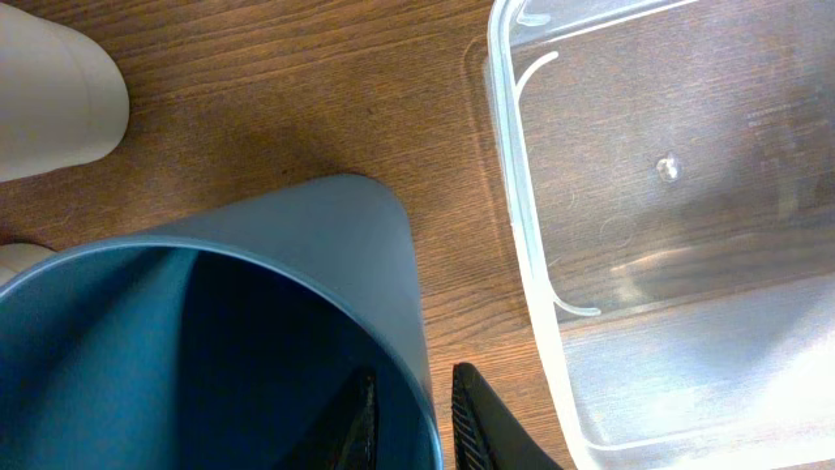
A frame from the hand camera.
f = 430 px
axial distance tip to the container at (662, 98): 15.4 centimeters.
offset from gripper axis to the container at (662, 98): Right 12.5 centimeters; up 4.1 centimeters.
